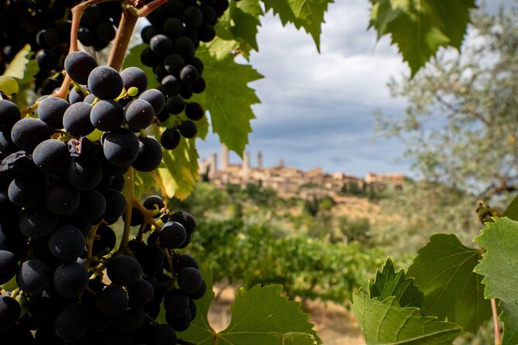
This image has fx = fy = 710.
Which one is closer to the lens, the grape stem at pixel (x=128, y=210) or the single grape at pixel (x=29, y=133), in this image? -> single grape
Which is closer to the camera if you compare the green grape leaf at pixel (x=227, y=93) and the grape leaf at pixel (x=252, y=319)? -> grape leaf
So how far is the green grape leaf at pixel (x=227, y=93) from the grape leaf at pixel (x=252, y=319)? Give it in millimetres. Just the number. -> 168
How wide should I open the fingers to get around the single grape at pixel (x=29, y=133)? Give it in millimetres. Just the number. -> 14
